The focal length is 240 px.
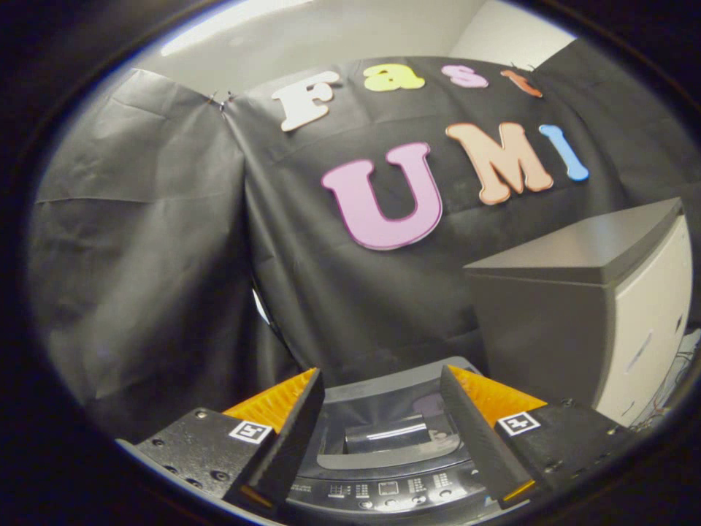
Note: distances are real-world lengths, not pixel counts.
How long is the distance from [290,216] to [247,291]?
0.815 feet

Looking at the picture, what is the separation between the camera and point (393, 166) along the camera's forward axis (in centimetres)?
58.7

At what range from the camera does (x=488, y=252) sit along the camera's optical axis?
0.55 meters

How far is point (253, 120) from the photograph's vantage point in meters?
0.66

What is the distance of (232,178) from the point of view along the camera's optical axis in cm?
58.4

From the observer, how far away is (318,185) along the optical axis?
617 mm

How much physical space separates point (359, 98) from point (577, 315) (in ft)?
2.82

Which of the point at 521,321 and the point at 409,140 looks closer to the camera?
the point at 521,321

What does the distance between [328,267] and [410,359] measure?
34.9 centimetres

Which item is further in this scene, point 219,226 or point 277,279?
point 277,279

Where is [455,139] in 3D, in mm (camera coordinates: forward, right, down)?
(570, 292, -427)

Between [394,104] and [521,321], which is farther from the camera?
[394,104]

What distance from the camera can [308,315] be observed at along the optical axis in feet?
1.92

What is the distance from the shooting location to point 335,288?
0.59 meters

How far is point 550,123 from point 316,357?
4.248 ft

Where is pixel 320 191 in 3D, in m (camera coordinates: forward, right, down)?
(0.616, -0.083, -0.218)

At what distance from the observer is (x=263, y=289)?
59.5 centimetres

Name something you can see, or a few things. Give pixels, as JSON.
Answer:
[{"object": "top-loading washing machine", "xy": [385, 504]}]
